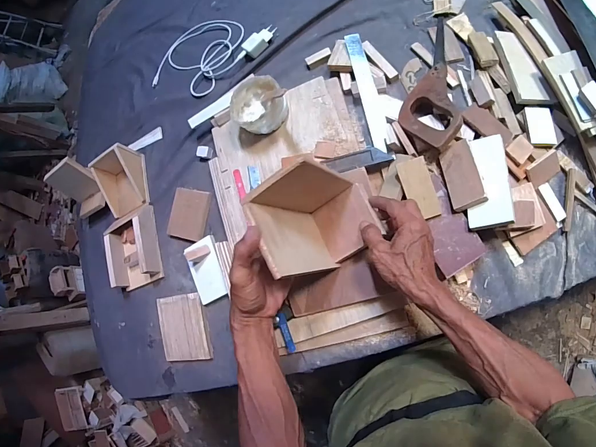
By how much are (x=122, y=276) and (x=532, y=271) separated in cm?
77.1

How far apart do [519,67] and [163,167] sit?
700 millimetres

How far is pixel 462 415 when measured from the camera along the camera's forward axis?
0.302m

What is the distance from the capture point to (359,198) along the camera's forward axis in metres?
0.463

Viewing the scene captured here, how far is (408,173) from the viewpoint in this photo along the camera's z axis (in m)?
0.476

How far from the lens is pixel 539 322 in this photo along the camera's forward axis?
40.72 inches

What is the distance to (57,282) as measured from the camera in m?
1.778

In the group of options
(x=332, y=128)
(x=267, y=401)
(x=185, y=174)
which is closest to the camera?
(x=267, y=401)

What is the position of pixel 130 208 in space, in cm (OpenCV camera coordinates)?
(-37.1, -3.7, 71.5)

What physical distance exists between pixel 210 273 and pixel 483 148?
1.617 feet

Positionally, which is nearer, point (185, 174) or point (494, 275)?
point (494, 275)

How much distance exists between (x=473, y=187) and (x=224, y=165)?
0.411 m

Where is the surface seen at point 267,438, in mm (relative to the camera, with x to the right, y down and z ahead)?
(-44, 238, 345)

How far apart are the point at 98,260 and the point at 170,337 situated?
291 mm

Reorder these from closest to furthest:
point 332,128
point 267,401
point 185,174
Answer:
point 267,401 → point 332,128 → point 185,174

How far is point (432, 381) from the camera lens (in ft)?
1.249

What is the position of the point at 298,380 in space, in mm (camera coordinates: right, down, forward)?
(-15, 637, 1352)

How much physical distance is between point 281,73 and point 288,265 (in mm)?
423

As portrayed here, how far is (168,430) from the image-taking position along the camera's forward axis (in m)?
1.617

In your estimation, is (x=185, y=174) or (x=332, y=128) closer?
(x=332, y=128)

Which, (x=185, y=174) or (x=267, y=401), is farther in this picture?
(x=185, y=174)

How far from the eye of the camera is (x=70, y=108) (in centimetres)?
249.4

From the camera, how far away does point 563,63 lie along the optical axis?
394mm
